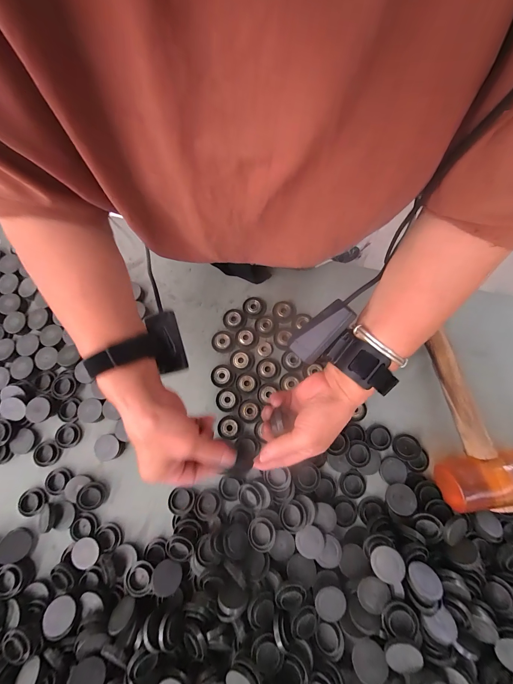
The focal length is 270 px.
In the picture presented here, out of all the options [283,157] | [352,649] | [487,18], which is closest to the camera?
[487,18]

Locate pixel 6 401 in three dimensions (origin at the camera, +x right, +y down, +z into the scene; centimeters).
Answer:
(-33.5, 8.0, 36.7)

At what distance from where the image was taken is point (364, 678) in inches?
9.89

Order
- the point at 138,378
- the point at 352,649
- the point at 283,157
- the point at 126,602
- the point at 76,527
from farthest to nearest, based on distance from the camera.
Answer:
the point at 76,527 > the point at 126,602 > the point at 352,649 > the point at 138,378 > the point at 283,157

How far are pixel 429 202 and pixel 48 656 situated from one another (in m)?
0.57

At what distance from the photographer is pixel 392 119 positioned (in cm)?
14.6

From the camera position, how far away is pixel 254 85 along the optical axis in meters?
0.15

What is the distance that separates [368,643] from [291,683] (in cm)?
8.5

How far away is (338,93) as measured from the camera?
13.8cm

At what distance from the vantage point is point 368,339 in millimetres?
254

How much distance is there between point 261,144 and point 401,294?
0.530 feet

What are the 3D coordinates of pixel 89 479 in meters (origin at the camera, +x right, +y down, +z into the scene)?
(-0.218, 0.181, 0.352)

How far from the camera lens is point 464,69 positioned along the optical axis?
12.8cm

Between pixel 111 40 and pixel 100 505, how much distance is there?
429 mm

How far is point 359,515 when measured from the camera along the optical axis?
323 millimetres

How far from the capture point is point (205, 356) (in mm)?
393

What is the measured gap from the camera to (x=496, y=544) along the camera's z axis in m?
0.30

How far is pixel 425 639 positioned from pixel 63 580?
0.40m

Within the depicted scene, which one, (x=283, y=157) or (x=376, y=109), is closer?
(x=376, y=109)

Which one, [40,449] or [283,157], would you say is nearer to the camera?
[283,157]

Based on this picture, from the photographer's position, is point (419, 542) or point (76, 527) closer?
point (419, 542)

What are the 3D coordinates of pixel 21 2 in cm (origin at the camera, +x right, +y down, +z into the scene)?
(-9.4, -13.6, 11.5)

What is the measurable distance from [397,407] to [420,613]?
209mm
